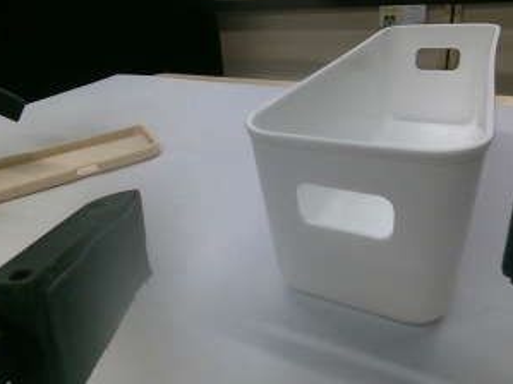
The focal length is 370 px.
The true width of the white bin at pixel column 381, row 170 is 8.5 cm.
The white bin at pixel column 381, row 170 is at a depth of 13.3 cm.
